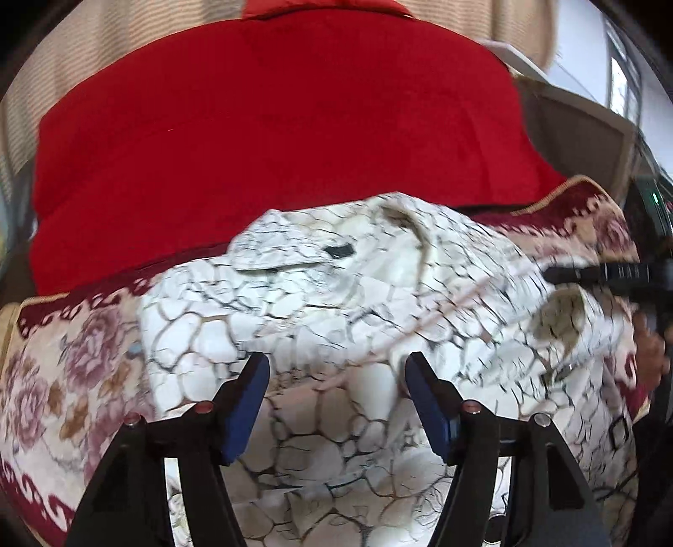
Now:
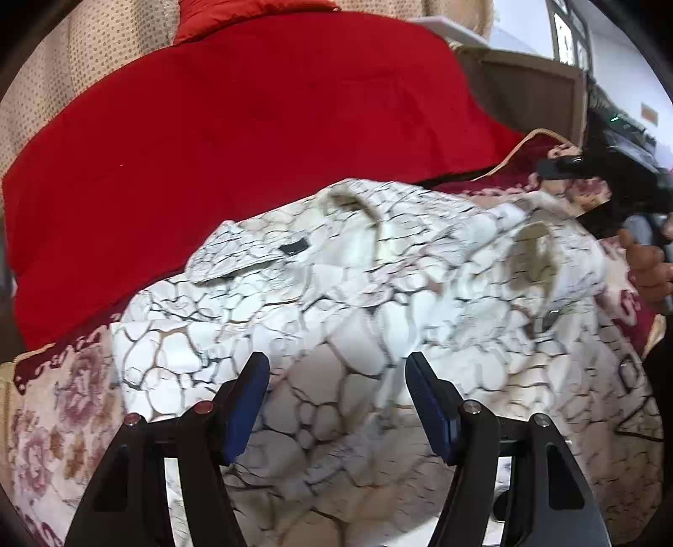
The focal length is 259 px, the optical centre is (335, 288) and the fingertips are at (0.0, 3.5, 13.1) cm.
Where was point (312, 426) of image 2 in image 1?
[359, 438]
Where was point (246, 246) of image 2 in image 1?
[294, 242]
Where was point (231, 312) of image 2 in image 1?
[270, 306]
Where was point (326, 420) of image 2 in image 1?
[373, 435]
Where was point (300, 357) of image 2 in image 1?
[343, 366]
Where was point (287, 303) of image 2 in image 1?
[328, 308]
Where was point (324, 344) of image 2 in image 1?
[381, 363]
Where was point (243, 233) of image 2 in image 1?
[290, 226]
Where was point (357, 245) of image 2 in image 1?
[402, 263]
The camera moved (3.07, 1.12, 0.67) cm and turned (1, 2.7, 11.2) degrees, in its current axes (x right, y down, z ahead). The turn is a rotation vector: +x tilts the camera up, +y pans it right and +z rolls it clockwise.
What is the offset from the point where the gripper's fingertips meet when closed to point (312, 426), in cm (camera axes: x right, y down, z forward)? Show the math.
Same point in image 1: (359, 438)
Lens distortion: too large to triangulate
Depth by eye ~ 14.4 cm
Right of the camera ~ -1.4 cm
Down from the camera ~ 8.5 cm
From the fingertips = (right, down, depth) - fingertips = (-1.4, 8.5, 14.4) - (0.0, 3.5, 13.1) = (-1.4, 5.0, 1.3) cm
Between the fingers? no
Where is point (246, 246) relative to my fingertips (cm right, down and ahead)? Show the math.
Same point in image 1: (294, 242)
Lens distortion: too large to triangulate
Depth by eye ~ 26.5 cm
Right of the camera ~ -9.5 cm
Down from the camera ~ -4.6 cm
From the fingertips = (right, down, depth) - fingertips = (-9.5, -4.6, 26.5) - (0.0, 3.5, 13.1) = (-9.5, -8.1, 13.4) cm
Between the fingers? no
